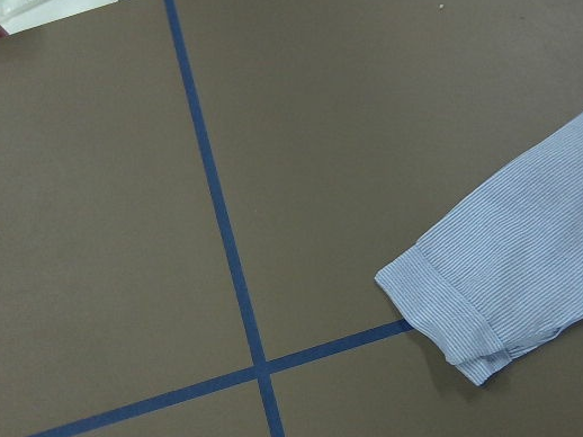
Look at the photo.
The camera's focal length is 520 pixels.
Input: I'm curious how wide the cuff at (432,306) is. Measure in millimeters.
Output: 41 millimeters
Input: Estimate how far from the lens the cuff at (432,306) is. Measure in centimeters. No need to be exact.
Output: 40 centimeters
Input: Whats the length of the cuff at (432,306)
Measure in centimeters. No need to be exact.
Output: 11 centimeters
